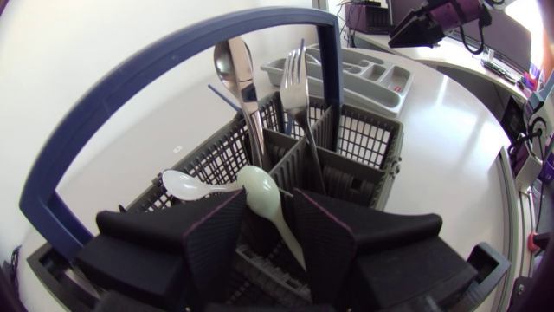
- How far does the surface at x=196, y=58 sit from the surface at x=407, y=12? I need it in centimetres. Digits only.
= 115.7
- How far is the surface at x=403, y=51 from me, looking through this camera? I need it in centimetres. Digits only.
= 71.3
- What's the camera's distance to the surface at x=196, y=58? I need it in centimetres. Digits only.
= 61.8
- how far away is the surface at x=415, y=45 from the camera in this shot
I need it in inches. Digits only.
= 8.4
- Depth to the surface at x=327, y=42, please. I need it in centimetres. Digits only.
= 17.2
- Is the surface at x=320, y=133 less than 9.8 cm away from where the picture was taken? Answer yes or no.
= no
